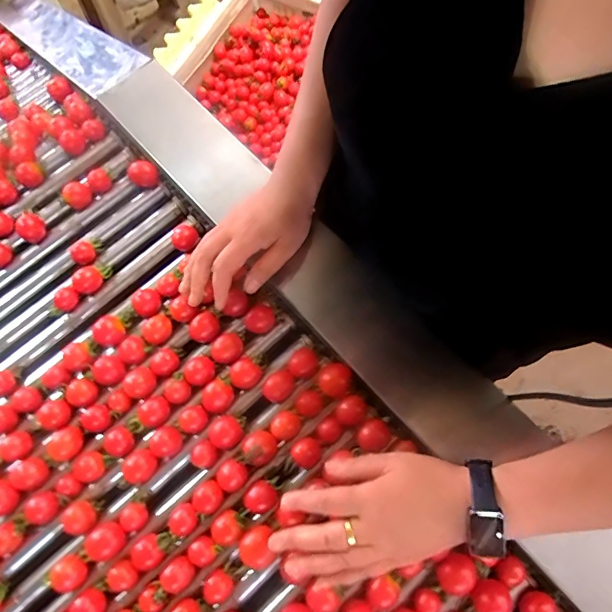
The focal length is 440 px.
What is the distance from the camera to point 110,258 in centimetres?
48.8

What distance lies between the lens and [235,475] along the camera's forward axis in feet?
1.32

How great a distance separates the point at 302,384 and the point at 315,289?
0.317 ft

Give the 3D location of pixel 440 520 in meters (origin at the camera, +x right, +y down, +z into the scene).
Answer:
(0.100, 0.160, 0.331)

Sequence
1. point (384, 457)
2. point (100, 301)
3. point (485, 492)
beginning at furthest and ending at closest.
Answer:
point (100, 301) > point (384, 457) > point (485, 492)

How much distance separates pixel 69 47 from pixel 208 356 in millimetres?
502

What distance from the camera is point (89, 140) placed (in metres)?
0.52

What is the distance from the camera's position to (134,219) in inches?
20.05

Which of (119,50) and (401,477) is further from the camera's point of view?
(119,50)

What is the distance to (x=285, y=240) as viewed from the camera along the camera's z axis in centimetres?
41.4

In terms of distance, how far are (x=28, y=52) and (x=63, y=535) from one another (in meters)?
0.74

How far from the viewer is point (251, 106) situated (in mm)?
972

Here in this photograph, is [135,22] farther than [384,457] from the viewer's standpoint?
Yes

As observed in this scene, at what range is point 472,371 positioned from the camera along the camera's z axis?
1.445ft

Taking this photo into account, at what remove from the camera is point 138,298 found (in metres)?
0.46

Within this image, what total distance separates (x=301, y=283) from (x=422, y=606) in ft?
1.00

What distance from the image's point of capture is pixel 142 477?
40.7 cm

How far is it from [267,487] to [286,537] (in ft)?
0.19

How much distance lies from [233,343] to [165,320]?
0.08m

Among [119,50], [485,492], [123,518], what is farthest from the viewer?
[119,50]

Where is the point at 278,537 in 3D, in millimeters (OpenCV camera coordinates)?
(-22, 184, 352)

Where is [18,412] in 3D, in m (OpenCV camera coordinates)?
(-0.279, 0.103, 0.432)
